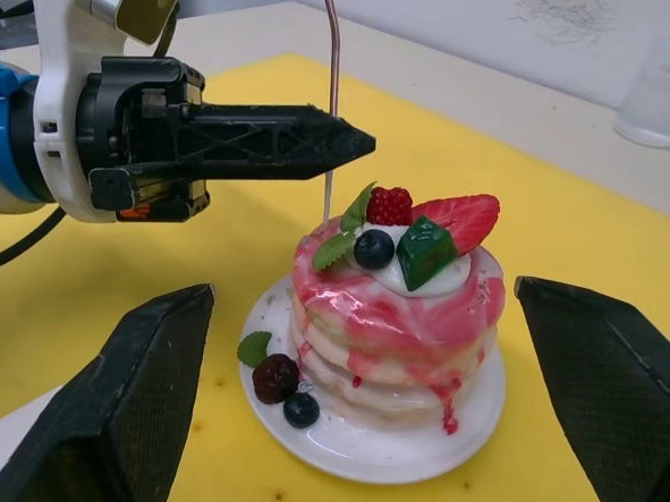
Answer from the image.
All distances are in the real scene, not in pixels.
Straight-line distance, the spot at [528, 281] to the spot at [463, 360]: 2.9 inches.
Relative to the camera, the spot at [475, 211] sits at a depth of 6.8 inches.
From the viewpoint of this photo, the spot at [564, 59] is 21.8 inches away.
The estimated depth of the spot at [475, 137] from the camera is 16.7 inches.
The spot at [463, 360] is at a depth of 6.4 inches.
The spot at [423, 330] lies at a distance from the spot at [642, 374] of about 3.5 inches.
